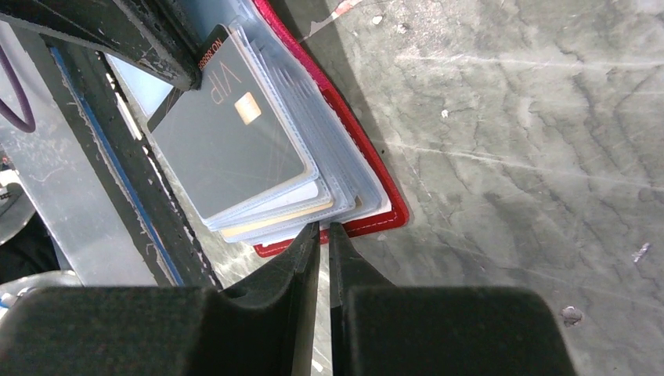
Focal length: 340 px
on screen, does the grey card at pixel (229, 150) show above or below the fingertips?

above

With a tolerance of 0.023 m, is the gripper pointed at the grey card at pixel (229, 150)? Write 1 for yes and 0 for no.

0

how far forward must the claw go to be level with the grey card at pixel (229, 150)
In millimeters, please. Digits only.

15

